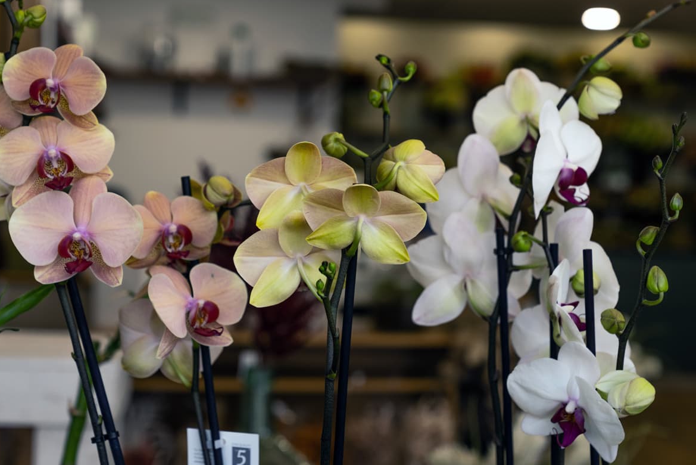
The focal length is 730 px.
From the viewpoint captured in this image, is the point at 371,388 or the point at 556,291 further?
the point at 371,388

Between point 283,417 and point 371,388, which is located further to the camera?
point 371,388

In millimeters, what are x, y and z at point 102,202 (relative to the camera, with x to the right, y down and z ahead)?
(-138, -17, 413)

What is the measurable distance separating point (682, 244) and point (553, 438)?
604 centimetres

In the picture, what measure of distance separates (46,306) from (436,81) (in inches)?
148

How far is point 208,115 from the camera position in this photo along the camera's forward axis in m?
4.77

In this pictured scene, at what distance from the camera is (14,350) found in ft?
2.91

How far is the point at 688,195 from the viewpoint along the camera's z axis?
6.12 metres

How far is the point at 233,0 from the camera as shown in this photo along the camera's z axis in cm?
474

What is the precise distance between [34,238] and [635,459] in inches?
134

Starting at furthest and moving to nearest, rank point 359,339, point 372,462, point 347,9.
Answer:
point 347,9, point 359,339, point 372,462

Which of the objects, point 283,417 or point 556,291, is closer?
point 556,291

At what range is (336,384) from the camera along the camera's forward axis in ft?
11.0

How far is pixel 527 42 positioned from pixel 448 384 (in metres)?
3.88

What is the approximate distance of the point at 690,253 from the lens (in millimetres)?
5636

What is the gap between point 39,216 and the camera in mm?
411

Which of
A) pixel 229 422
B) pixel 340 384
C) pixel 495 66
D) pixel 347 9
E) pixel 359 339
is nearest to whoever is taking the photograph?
pixel 340 384

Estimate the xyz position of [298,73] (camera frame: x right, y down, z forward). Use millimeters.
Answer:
(-306, -985, 4541)

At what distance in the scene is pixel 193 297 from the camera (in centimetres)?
44

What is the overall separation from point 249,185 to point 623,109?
625cm

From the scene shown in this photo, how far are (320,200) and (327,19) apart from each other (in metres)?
4.66

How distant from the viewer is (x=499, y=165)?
0.52m

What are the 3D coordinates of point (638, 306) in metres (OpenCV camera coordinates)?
(0.17, 0.04, 0.43)
